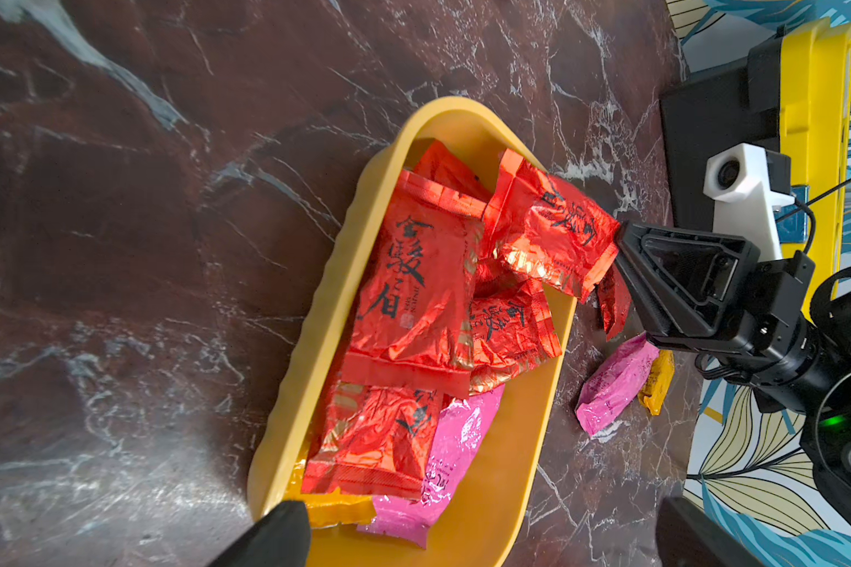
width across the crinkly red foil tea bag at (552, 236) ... 6 centimeters
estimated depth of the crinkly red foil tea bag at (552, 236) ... 22 centimeters
